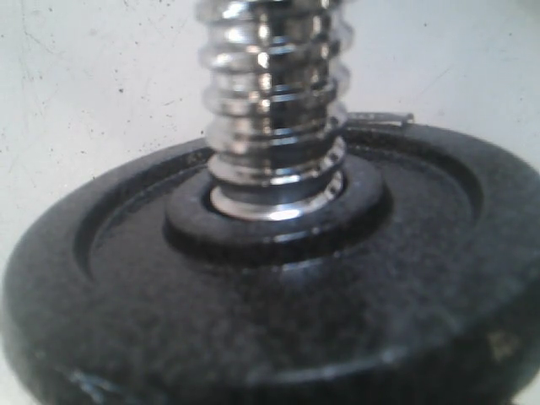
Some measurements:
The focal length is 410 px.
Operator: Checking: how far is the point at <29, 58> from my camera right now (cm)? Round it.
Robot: 13 centimetres.
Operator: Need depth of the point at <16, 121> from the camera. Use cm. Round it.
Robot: 13 centimetres, roughly.
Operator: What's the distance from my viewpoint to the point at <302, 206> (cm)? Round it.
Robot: About 9 centimetres from the camera.
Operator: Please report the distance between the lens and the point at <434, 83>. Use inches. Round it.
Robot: Looks like 6 inches.
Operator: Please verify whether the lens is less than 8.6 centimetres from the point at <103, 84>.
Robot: no
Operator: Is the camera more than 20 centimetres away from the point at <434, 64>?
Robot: no
